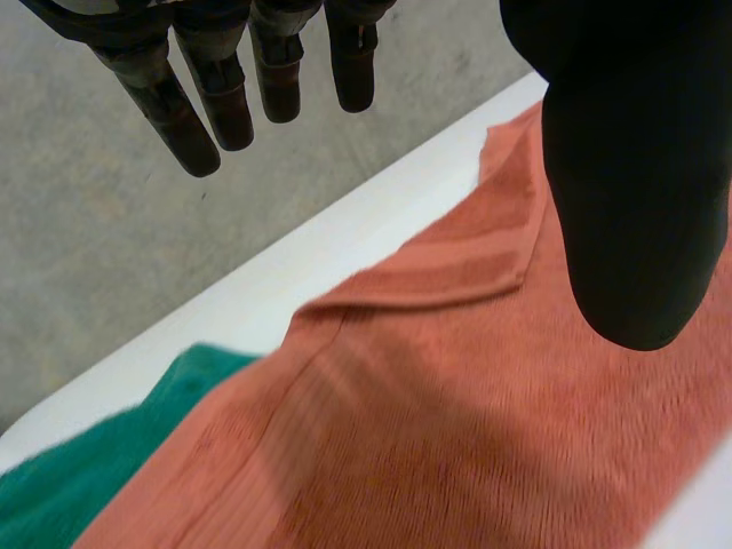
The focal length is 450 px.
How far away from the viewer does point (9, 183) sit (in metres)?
0.474

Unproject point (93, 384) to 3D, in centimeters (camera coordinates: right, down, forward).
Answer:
(-31.0, 12.1, 50.4)

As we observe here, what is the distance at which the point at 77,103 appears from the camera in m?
0.480

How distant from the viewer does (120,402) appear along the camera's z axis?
0.434 m

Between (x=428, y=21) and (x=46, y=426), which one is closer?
(x=46, y=426)

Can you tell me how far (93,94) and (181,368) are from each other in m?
0.344

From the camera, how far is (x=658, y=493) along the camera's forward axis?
14.6cm

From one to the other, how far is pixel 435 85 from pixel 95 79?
17.04 inches

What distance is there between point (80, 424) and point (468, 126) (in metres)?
0.583

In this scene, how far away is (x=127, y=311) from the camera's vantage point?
55.5cm

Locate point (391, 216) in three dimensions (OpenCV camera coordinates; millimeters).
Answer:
(26, -66, 483)

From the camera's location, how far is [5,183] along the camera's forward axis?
47.2 centimetres

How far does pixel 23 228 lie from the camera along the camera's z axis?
0.488 metres

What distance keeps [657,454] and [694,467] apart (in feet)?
0.036

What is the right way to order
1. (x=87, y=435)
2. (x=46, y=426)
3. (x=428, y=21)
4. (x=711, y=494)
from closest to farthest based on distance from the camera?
1. (x=711, y=494)
2. (x=87, y=435)
3. (x=46, y=426)
4. (x=428, y=21)

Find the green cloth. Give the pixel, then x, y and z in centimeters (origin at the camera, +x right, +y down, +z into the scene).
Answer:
(69, 482), at (-15.4, 10.6, 23.1)

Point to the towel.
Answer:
[458, 400]

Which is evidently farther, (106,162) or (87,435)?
(106,162)

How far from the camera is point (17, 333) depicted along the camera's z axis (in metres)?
0.512
